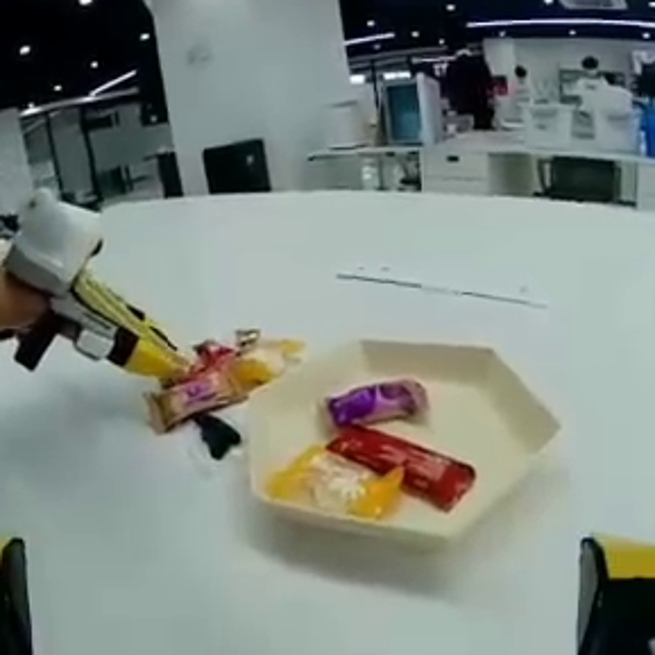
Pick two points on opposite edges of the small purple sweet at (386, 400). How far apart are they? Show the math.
Real size ~ 7.6 cm
Opposite edges: (327, 409), (428, 395)
Size in the image = sqrt((428 - 327)**2 + (409 - 395)**2) = 102 px
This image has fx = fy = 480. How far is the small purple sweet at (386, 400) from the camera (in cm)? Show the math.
Depth = focal length * real size / size in the image = 480 * 7.6 / 102 = 35.8 cm
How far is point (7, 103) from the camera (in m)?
4.939
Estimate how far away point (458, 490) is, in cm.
26.7
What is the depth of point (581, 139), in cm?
201.6
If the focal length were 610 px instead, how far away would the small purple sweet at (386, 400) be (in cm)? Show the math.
Depth = focal length * real size / size in the image = 610 * 7.6 / 102 = 45.5 cm
